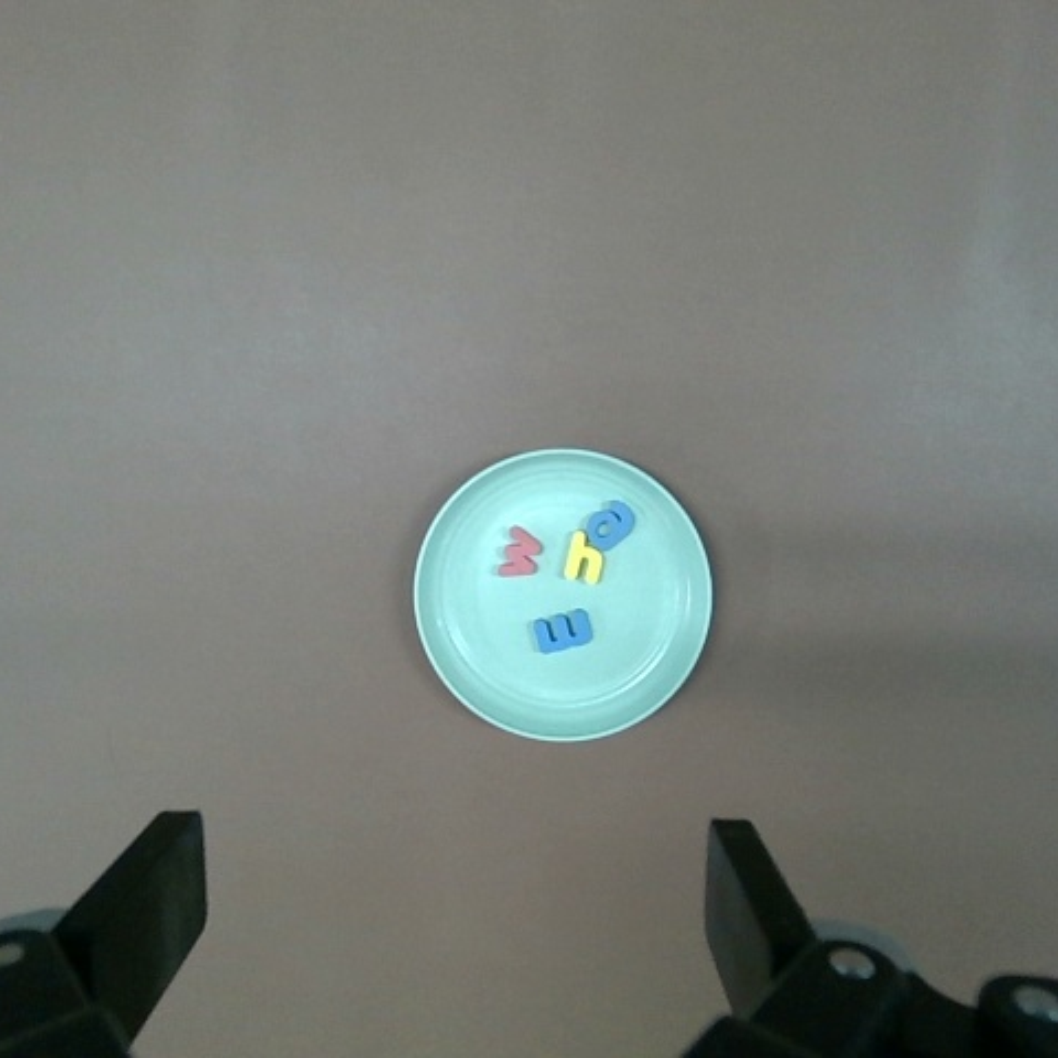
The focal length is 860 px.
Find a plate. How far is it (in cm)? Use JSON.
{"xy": [560, 589], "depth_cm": 59.4}
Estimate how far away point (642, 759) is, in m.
0.608
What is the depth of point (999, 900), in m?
0.602
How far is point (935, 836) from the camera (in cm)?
60.0
